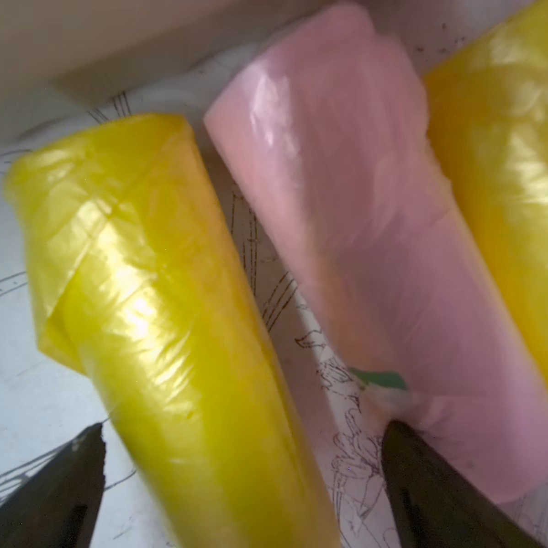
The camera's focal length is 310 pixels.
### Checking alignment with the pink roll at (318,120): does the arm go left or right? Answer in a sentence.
From the hand's current position, the pink roll at (318,120) is to the right.

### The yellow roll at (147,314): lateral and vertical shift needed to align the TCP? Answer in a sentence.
Before approaching the yellow roll at (147,314), the arm must first move 2.2cm to the left and 4.9cm up.

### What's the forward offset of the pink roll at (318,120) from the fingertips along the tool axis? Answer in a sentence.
Measured along the approach axis, the fingertips are short of the pink roll at (318,120) by 1.4cm.

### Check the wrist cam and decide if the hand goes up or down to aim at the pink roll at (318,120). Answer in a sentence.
In my own camera frame, to point at the pink roll at (318,120) I have to go up.

